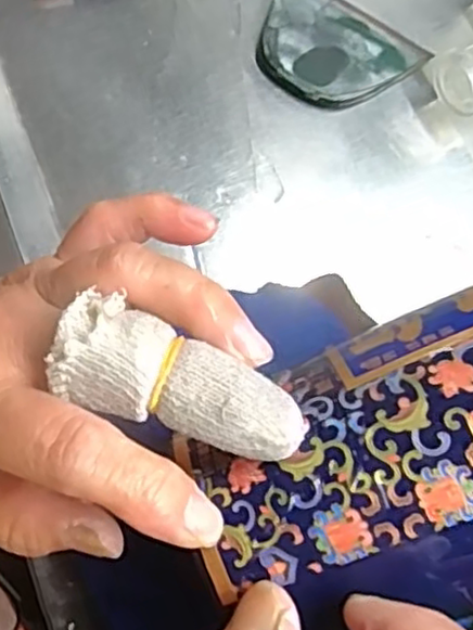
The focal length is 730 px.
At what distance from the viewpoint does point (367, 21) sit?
37.6 centimetres

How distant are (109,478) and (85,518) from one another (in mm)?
31

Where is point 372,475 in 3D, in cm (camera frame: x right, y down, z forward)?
(3.3, 4.1, 19.6)

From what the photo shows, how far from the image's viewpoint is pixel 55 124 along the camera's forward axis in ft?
1.12

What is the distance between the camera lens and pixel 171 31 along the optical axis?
36.4cm

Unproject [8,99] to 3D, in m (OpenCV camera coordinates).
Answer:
(-0.112, -0.106, 0.341)

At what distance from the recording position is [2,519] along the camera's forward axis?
205 millimetres

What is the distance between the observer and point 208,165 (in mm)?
347

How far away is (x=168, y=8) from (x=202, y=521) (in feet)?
0.90

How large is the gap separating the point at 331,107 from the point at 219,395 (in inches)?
8.58

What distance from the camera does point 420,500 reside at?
0.19m

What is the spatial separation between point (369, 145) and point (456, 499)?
0.21 meters

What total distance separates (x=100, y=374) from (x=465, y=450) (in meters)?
0.09

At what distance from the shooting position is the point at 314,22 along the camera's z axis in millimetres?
368

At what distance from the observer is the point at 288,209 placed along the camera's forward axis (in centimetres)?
34.9

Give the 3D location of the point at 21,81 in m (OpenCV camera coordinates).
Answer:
(-0.106, -0.115, 0.344)

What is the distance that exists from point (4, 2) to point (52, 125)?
7.6 centimetres

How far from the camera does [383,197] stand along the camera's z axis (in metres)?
0.36
